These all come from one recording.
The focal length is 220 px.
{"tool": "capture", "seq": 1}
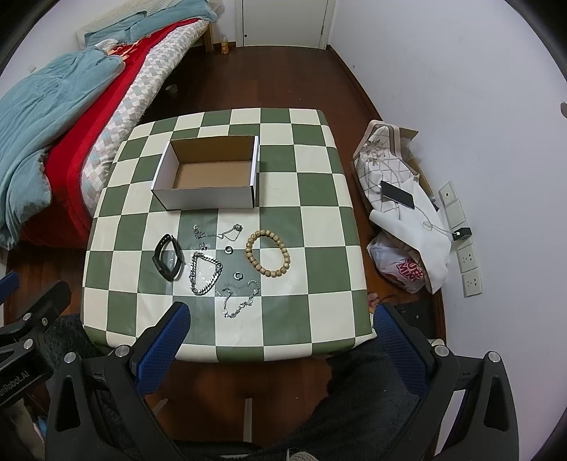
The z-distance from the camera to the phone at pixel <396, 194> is 27.7 in.
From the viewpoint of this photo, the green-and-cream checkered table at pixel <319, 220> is 15.2 in away.
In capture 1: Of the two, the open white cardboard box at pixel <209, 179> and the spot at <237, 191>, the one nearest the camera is the spot at <237, 191>.
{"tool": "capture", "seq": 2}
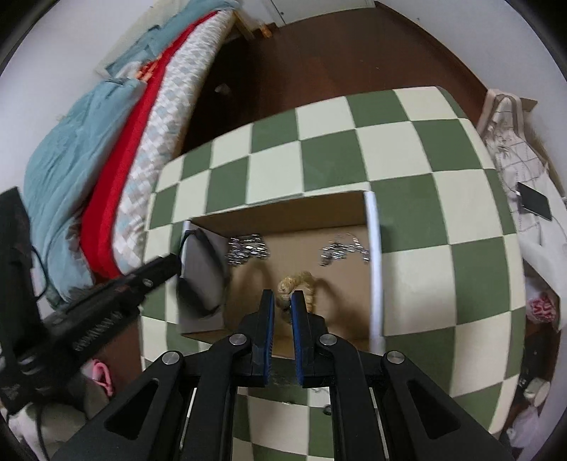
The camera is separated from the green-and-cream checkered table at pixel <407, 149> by 7.9 in.
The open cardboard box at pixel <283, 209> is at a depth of 7.1 in.
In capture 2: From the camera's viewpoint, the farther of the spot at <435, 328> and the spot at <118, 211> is the spot at <118, 211>.
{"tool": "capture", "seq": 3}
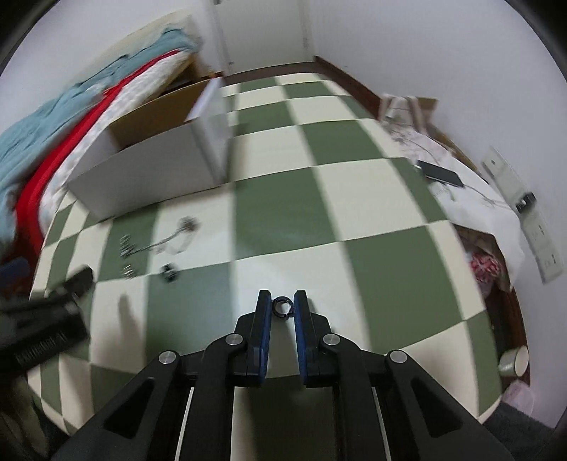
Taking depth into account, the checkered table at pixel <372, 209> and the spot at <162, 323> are 6.8 in apart.
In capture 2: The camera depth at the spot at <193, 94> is 21.5 in.
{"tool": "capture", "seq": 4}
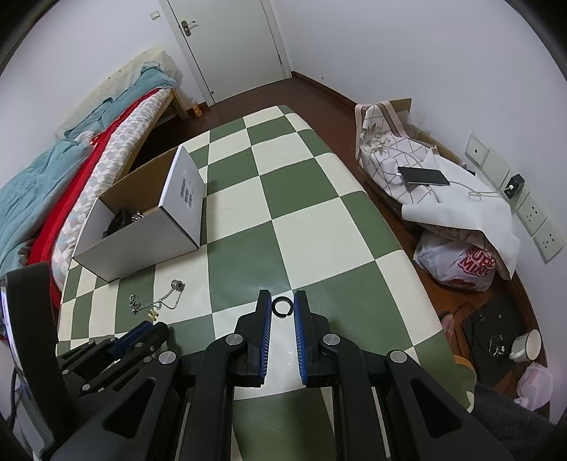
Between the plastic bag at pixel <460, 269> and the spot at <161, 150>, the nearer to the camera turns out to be the plastic bag at pixel <460, 269>.
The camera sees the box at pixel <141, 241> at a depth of 7.6 in.
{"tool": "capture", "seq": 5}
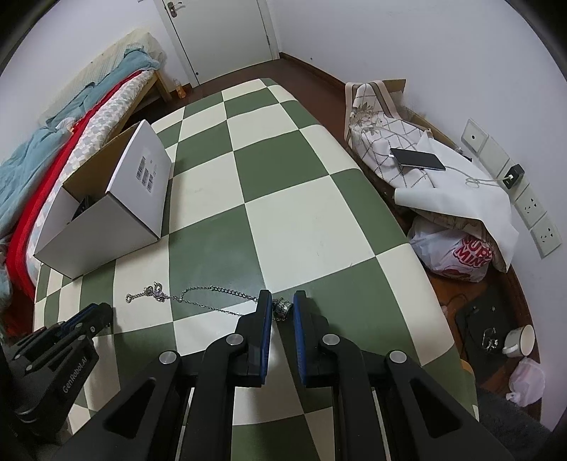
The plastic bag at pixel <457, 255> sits 15.2 in from the camera.
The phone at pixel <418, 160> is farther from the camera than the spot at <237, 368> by 15.3 in.
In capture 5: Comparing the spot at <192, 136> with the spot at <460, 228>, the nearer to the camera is the spot at <192, 136>.
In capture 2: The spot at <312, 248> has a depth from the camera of 8.7 in.
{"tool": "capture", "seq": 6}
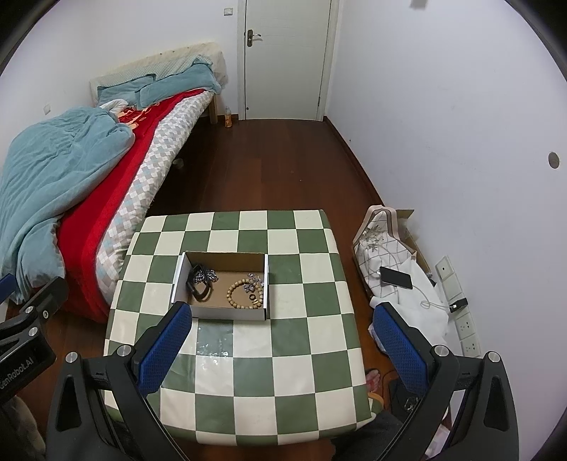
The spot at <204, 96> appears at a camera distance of 53.1 in.
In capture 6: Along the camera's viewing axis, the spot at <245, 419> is 11.3 in out.
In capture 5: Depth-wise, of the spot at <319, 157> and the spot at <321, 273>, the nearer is the spot at <321, 273>.
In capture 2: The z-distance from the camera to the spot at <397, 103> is 8.5 in.
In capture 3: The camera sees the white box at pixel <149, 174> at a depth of 6.2 in.
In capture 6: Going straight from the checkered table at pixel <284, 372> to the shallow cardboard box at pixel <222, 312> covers 6.3 in.
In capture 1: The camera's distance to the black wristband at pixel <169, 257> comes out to 13.4 in.
